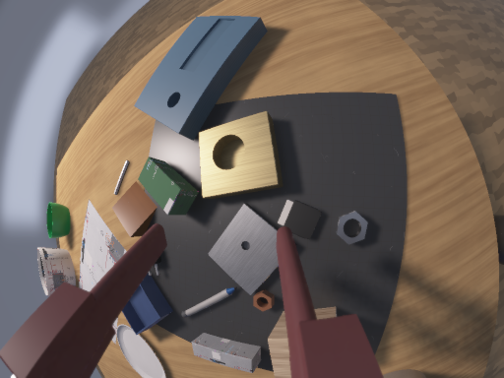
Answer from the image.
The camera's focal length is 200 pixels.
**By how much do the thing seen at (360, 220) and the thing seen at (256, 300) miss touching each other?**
Approximately 9 centimeters.

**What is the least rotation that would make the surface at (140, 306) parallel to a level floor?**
Approximately 1°.

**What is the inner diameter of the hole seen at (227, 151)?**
Approximately 4 centimeters.

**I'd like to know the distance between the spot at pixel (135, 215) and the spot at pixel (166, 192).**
Approximately 9 centimeters.

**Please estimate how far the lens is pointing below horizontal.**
Approximately 67°.

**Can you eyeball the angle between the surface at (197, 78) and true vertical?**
Approximately 90°.

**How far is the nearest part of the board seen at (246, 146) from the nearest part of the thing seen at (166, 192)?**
Approximately 2 centimeters.

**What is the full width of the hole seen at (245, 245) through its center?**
Approximately 1 centimeter.

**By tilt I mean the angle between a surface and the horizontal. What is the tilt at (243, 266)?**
Approximately 0°.

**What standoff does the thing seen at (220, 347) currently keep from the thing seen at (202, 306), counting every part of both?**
Approximately 3 centimeters.

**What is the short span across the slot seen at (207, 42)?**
Approximately 4 centimeters.

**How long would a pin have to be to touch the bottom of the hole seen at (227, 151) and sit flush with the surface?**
Approximately 2 centimeters.

